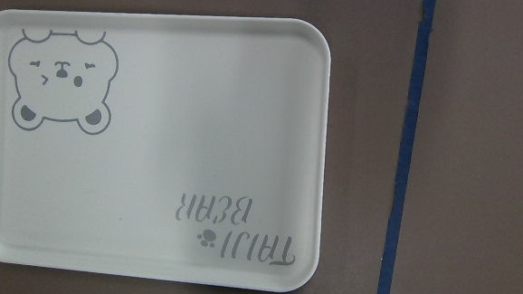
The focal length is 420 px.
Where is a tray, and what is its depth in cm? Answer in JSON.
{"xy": [156, 141], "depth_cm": 36.0}
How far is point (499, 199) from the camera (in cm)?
33.3
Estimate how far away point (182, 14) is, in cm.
35.6
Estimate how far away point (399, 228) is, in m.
0.341
